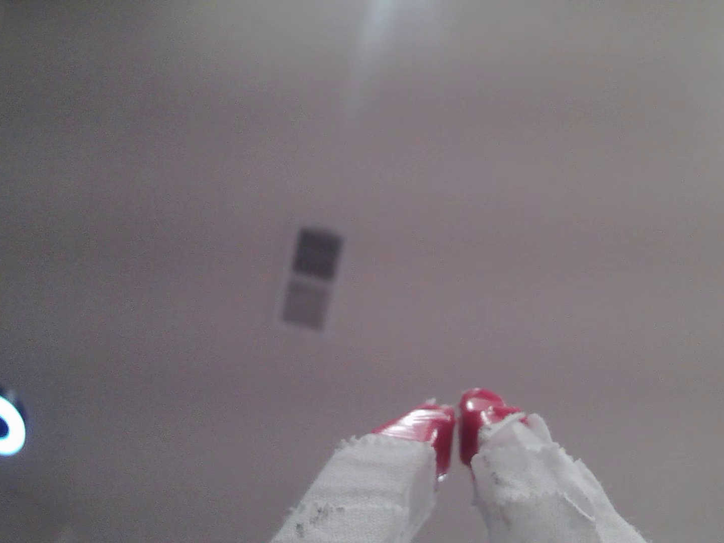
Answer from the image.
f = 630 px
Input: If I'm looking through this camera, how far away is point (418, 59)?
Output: Depth: 1446 millimeters.
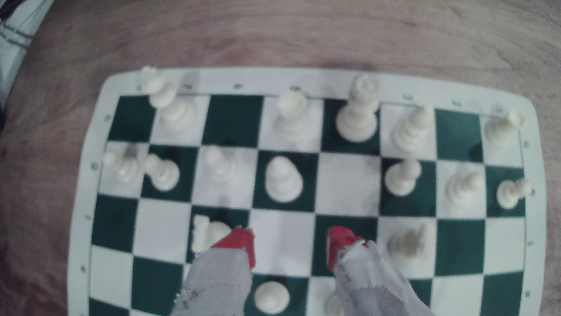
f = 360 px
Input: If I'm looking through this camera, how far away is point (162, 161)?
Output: Depth: 202 millimeters.
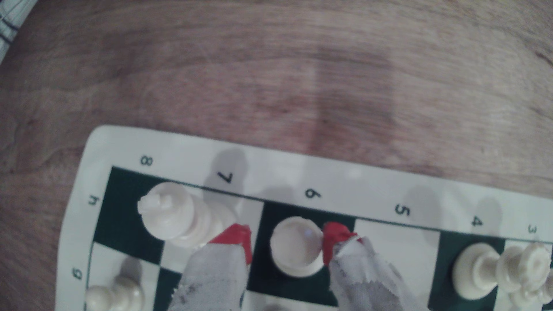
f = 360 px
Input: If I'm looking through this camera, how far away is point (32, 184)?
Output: Depth: 149 millimeters.
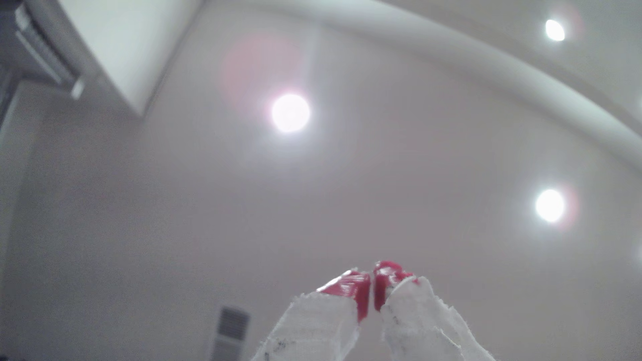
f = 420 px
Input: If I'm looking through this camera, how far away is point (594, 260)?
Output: Depth: 1820 millimeters.
